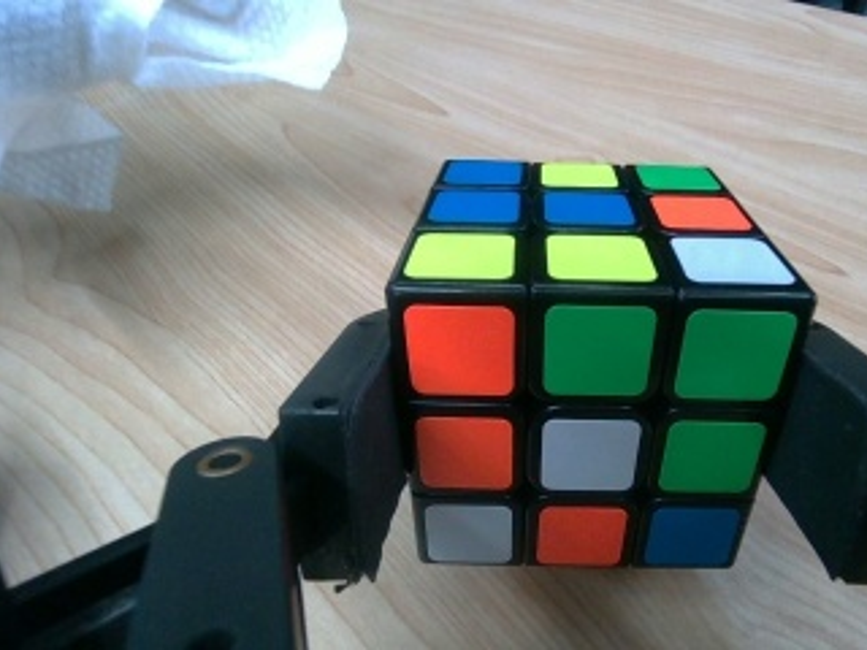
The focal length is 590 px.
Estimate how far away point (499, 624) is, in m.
0.123
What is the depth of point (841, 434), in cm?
7.1
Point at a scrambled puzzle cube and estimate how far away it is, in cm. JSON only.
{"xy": [600, 304], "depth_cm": 7.3}
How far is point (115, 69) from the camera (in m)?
0.153
